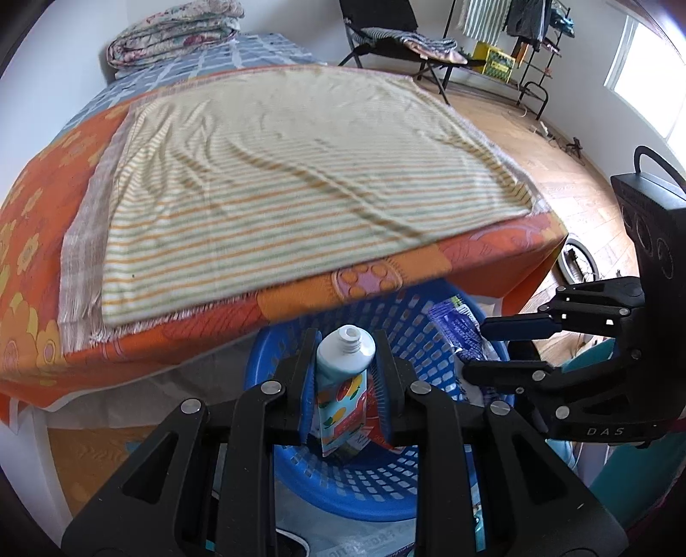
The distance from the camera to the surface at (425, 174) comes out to 27.8 centimeters.
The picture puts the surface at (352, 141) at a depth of 28.9 centimeters.
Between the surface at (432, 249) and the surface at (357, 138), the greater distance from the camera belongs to the surface at (357, 138).
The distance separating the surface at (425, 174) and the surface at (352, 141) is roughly 9.5 centimeters.
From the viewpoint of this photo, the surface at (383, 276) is 20.0 centimeters away.
